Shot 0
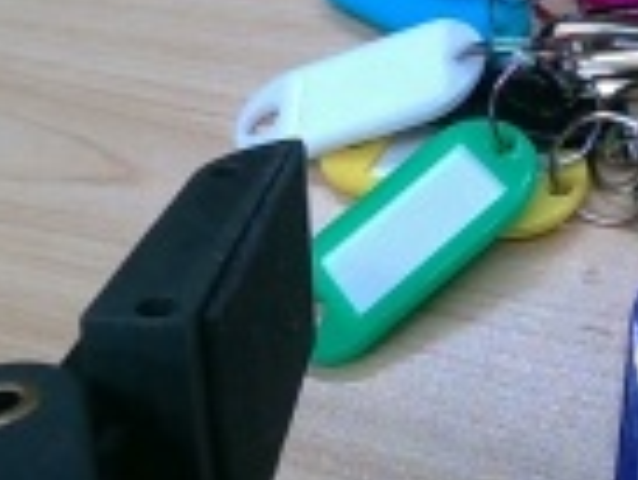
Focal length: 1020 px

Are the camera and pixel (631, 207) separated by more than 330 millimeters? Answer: nope
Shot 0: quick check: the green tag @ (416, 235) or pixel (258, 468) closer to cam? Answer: Pixel (258, 468) is the nearer one.
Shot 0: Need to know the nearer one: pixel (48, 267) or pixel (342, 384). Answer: Pixel (342, 384).
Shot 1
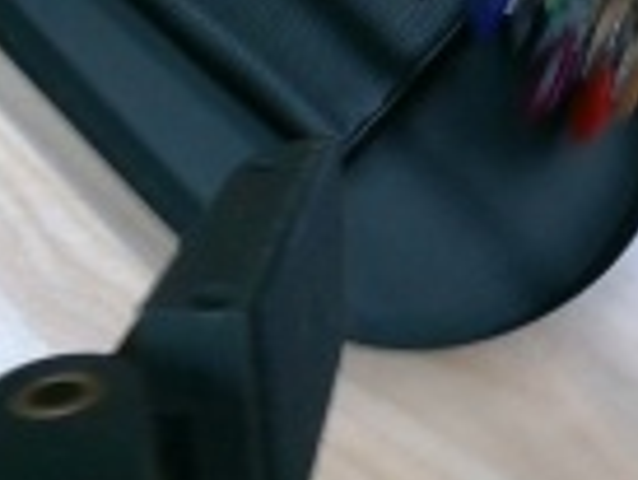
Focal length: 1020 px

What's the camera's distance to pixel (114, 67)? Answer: Somewhere near 301 millimeters.
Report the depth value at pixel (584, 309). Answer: 293 millimeters or so.
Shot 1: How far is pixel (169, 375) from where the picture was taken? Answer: About 77 millimeters.
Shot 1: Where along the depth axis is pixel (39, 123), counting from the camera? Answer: The camera is 304 millimeters from pixel (39, 123).
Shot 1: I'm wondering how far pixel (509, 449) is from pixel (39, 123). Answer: Around 164 millimeters.
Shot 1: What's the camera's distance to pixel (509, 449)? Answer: Pixel (509, 449) sits about 291 millimeters away.
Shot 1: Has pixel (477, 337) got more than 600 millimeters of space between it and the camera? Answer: nope
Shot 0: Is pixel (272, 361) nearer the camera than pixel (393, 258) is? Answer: yep
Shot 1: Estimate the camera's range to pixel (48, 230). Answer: Looks like 301 millimeters.
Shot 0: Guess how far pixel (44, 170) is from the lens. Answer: Maybe 195 millimeters.
